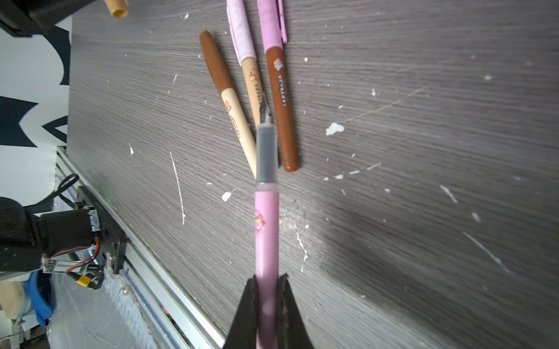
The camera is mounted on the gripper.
The distance between the lens and the point at <452, 290> is 95 millimetres.
The distance between the lens and the point at <324, 29> is 125 millimetres.
The distance between the lens and the point at <282, 46> is 136 millimetres.
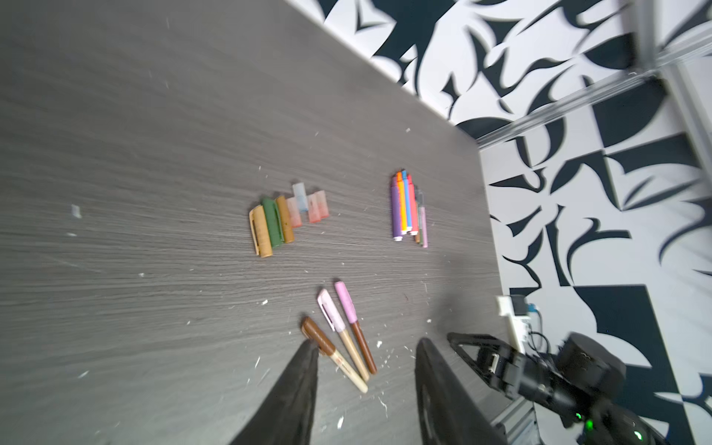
The distance between the lens and the point at <297, 276> is 323 millimetres.
The distance between the lens and the point at <260, 376> is 271 millimetres.
The distance between the lens and the point at <280, 99> is 366 millimetres.
